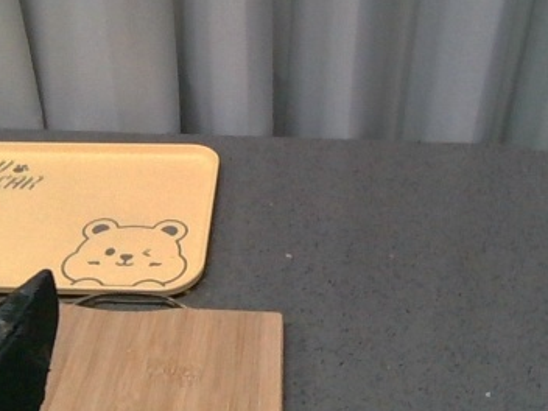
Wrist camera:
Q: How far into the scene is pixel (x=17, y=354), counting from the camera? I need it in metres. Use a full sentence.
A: The distance from the camera to pixel (x=17, y=354) is 0.085m.
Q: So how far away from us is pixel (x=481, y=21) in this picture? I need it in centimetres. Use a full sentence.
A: The camera is separated from pixel (x=481, y=21) by 65.0cm.
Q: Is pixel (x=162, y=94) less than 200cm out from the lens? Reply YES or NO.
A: YES
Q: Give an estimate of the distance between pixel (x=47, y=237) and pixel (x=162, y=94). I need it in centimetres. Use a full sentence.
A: The vector from pixel (x=47, y=237) to pixel (x=162, y=94) has a length of 22.7cm.
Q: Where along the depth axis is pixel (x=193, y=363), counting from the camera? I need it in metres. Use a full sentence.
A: In camera coordinates, pixel (x=193, y=363) has a depth of 0.429m.
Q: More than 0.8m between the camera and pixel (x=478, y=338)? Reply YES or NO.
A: NO
